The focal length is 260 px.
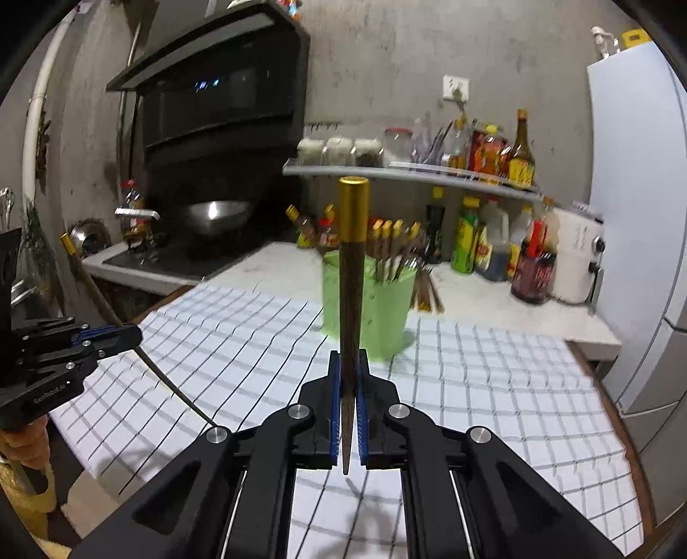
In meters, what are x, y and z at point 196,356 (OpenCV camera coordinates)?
(-0.244, 0.102, 0.373)

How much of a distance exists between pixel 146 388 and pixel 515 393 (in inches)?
21.84

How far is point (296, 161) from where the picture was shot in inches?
30.74

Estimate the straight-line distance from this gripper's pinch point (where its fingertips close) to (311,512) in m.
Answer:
0.18

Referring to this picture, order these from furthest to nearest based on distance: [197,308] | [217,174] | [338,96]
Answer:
[217,174] > [338,96] > [197,308]

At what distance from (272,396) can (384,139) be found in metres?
0.73

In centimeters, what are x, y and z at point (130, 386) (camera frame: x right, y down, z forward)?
(-32.8, 14.1, 28.3)

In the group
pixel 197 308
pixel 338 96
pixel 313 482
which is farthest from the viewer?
pixel 338 96

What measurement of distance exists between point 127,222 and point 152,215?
691 mm

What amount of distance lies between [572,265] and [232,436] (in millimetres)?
858

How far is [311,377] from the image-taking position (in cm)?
36.2

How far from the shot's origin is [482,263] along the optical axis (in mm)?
750

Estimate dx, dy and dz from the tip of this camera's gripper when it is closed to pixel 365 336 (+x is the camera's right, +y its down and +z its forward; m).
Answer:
(0.028, 0.029, 0.271)

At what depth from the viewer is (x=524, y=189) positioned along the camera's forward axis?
0.60 metres

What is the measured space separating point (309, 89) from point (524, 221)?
0.84 m

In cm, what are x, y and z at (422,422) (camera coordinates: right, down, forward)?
(2.3, 3.9, 7.1)

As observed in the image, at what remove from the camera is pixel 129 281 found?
0.71 metres

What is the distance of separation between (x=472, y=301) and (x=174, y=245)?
108.8 centimetres

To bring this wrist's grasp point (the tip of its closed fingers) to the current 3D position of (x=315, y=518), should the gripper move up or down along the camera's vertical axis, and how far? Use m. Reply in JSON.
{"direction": "down", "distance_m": 0.172}

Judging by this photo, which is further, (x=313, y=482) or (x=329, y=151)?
(x=329, y=151)

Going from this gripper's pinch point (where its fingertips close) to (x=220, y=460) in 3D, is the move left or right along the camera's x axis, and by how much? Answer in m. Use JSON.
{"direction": "left", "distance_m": 0.034}

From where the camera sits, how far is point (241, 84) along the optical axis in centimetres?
69.0

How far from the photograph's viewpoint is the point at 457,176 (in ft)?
2.18

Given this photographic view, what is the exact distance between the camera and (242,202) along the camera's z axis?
931 millimetres

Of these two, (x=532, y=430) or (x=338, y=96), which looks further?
(x=338, y=96)

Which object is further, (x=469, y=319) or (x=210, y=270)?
(x=210, y=270)

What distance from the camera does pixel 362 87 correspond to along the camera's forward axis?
2.257 feet
